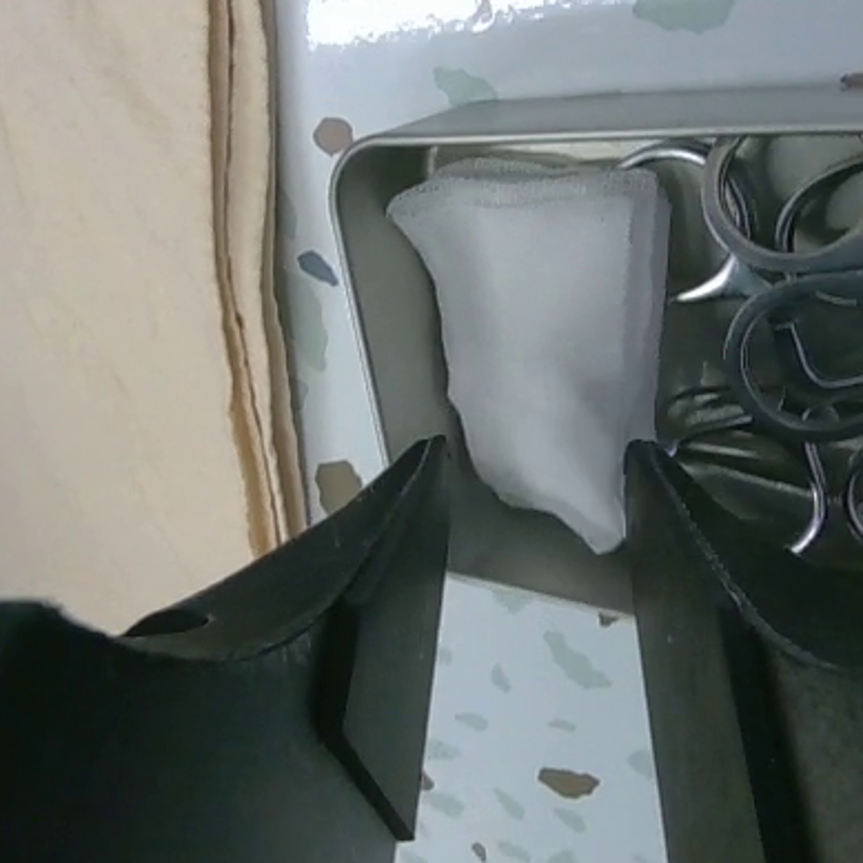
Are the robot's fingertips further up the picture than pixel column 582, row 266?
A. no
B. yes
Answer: A. no
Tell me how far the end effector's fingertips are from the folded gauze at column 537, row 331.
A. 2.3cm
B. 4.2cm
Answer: A. 2.3cm
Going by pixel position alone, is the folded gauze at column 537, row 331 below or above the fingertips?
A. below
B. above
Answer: B. above
